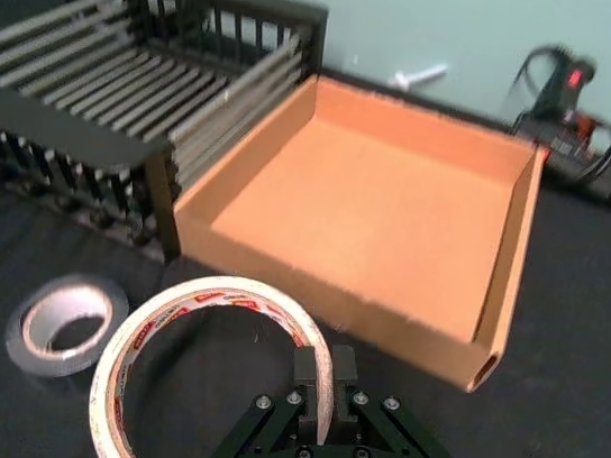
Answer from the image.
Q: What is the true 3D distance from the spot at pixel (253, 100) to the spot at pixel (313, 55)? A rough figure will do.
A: 10 centimeters.
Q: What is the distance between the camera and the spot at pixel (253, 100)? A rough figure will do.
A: 33 centimeters.
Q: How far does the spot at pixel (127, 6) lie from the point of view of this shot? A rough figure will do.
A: 43 centimeters.
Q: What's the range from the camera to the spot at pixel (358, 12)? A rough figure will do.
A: 46 centimeters.
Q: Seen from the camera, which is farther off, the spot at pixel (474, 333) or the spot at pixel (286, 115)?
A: The spot at pixel (286, 115).
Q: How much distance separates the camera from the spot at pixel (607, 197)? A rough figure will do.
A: 34 centimeters.
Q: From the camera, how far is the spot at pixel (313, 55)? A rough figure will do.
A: 39 centimeters.
